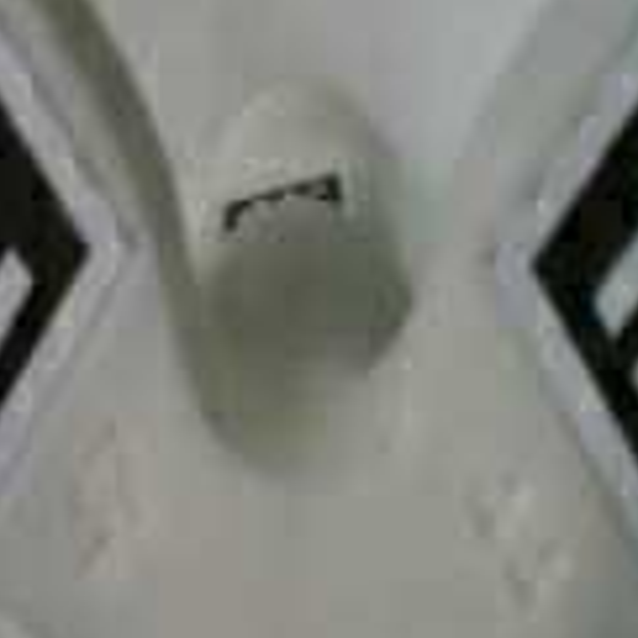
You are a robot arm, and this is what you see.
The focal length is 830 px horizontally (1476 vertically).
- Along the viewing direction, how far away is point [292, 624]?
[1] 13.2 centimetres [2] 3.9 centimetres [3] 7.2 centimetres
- [3] 7.2 centimetres
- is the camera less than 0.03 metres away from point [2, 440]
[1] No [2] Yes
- [1] No
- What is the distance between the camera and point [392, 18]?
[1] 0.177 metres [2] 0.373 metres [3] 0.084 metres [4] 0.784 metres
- [1] 0.177 metres
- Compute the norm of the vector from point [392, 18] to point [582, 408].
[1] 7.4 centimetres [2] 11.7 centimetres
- [2] 11.7 centimetres
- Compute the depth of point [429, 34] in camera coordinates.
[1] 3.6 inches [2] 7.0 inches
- [2] 7.0 inches
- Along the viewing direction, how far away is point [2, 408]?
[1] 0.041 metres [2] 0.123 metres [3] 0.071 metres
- [3] 0.071 metres
